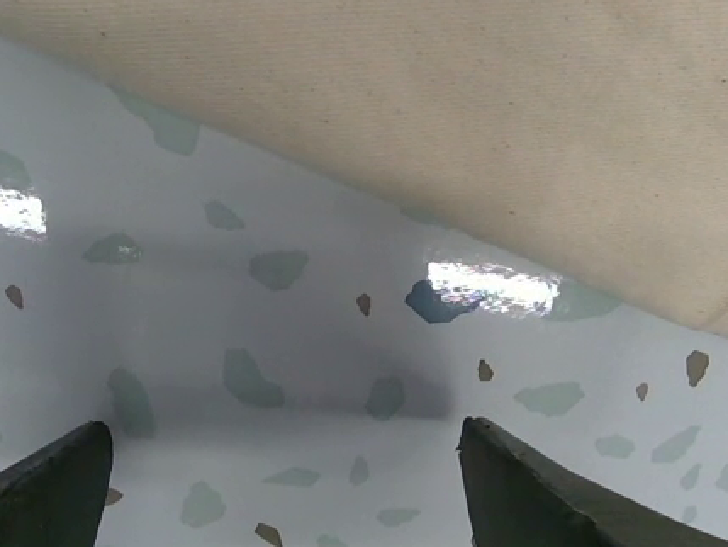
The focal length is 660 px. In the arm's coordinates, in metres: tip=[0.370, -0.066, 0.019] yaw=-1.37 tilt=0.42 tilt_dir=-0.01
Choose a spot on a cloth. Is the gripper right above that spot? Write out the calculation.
Cloth: pixel (608, 87)
Going straight down, the gripper lands at: (285, 412)
Offset right in the picture ≈ 0.064 m
Offset up in the picture ≈ 0.072 m
Picture right, in the arm's axes = (cos(yaw), sin(yaw)) = (cos(-1.37), sin(-1.37)) = (0.199, -0.980)
Picture up, in the arm's axes = (-sin(yaw), cos(yaw)) = (0.980, 0.199)
Move = offset right × picture right + offset up × picture up = 0.064 × (0.199, -0.980) + 0.072 × (0.980, 0.199) = (0.083, -0.048) m
New position = tip + move = (0.370, -0.066) + (0.083, -0.048) = (0.453, -0.114) m
Distance to move = √(0.083² + (-0.048)²) = 0.096 m
Lined up (within 0.02 m)? 0.096 ≥ 0.02, so no
